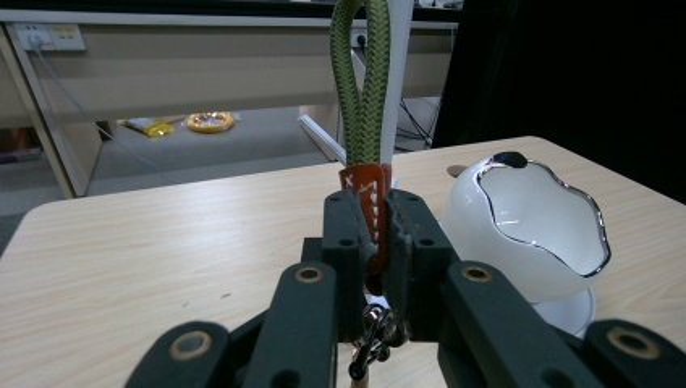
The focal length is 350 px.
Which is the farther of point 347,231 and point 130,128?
point 130,128

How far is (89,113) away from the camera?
135.1 cm

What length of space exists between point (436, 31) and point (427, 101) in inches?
19.65

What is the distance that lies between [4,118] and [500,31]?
1.81m

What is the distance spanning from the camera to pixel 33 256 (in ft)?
1.08

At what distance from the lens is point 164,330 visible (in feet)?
0.89

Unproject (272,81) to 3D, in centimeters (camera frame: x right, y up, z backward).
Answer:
(-30.9, 49.5, -153.8)

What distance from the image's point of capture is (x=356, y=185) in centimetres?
9.5

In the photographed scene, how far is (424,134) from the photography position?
2.12m

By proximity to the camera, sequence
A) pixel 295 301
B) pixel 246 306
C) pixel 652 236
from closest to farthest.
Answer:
1. pixel 295 301
2. pixel 246 306
3. pixel 652 236

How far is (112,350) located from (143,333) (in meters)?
0.02

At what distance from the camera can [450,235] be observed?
0.30 m

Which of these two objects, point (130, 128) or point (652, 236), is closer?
point (652, 236)

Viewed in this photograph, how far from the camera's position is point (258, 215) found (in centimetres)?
40.5

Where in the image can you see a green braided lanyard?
(361, 86)

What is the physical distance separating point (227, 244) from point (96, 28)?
1292mm

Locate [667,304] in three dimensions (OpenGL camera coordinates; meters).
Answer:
(0.322, -0.110, -0.347)

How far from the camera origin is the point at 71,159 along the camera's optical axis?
143.8 centimetres
